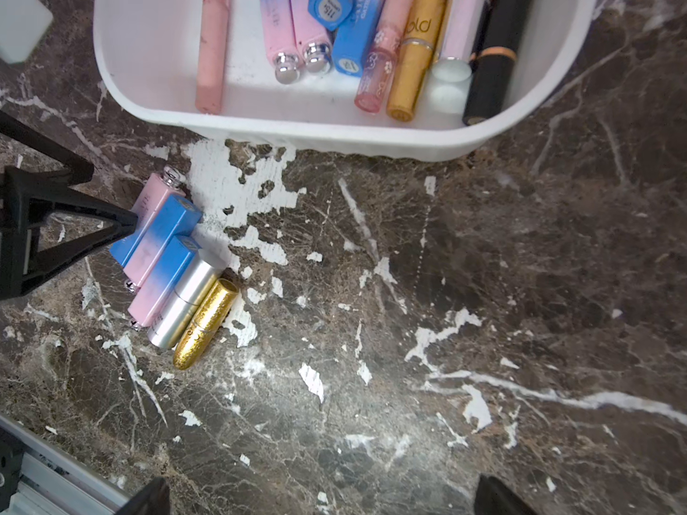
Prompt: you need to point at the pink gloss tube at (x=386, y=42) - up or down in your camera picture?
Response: up

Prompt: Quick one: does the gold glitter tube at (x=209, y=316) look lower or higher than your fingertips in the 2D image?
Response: higher

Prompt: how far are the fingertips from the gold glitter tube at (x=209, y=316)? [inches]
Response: 6.2 inches

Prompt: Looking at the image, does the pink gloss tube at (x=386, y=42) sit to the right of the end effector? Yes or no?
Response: yes

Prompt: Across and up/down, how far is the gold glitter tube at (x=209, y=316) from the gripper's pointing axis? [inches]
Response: left 3.2 inches / down 1.3 inches

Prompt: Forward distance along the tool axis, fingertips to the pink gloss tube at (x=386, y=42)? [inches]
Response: 6.4 inches

